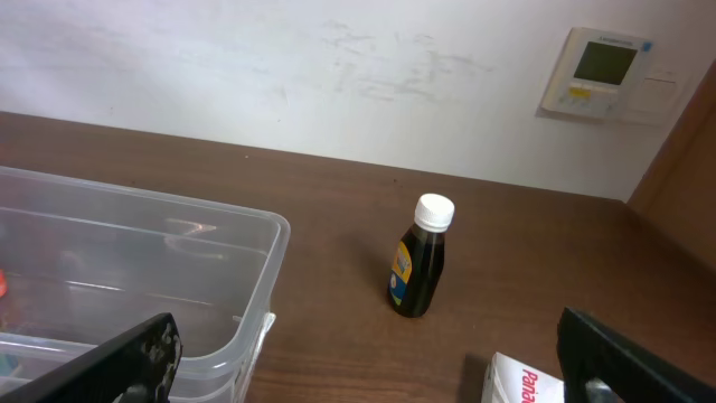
### is it lined up with the white cap within 5 centimeters or not
True or false?
false

### Do we move right or left to line up with the dark bottle?
right

### right shift needed to reach the container near (120, 253)? True or false?
false

### Looking down the gripper's axis, how far ahead of the tips is the dark bottle in cm?
18.9

### What's the remaining forward stroke to the container near (120, 253) in cm?
17.9

